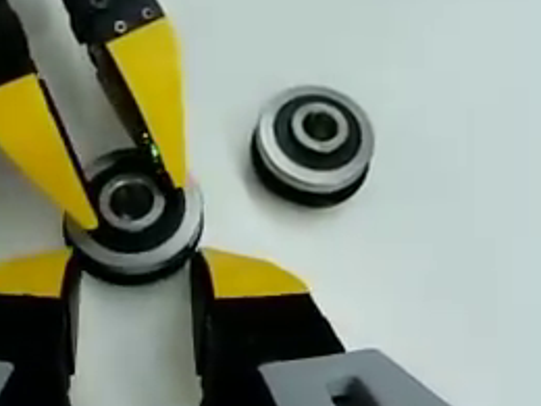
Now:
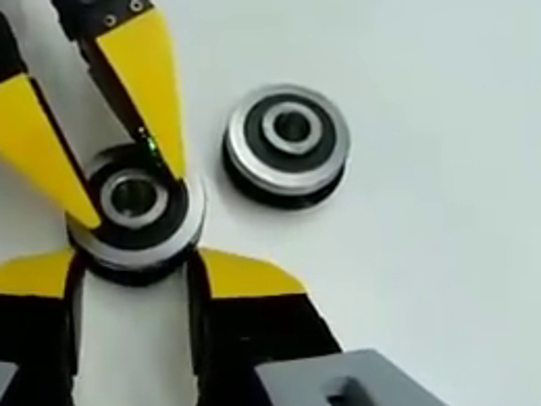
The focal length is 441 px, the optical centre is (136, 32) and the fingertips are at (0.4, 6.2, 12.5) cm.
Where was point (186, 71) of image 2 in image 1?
[196, 78]
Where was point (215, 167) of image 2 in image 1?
[244, 163]
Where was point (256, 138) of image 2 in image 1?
[285, 136]
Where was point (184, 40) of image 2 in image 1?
[193, 48]
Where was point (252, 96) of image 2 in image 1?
[283, 96]
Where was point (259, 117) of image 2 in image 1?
[288, 116]
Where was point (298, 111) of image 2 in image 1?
[326, 111]
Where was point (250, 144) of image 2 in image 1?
[279, 142]
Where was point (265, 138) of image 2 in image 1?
[294, 136]
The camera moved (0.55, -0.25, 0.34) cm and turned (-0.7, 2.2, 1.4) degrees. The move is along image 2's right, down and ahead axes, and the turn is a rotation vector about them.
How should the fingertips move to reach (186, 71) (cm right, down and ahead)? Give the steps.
Same point in image 1: (196, 78)
Lens distortion: too large to triangulate
Estimated depth ≈ 18.2 cm
Right of the camera = (x - centre x) · depth / focal length = (186 - 136) · 18.2 / 441 = 2.1 cm
Down from the camera = (y - centre y) · depth / focal length = (71 - 32) · 18.2 / 441 = 1.6 cm
Offset = (right, down, depth) - fingertips = (2.1, 1.6, 18.2) - (0.4, 6.2, 12.5) = (1.7, -4.6, 5.7) cm
If I closed now, would that point be between the fingertips? no
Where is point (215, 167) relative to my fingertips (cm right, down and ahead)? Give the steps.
Same point in image 1: (244, 163)
Lens distortion: too large to triangulate
Estimated depth ≈ 14.8 cm
Right of the camera ≈ 2.8 cm
Down from the camera ≈ 4.7 cm
Offset = (right, down, depth) - fingertips = (2.8, 4.7, 14.8) - (0.4, 6.2, 12.5) = (2.4, -1.5, 2.3) cm
If I closed now, would that point be between the fingertips? no
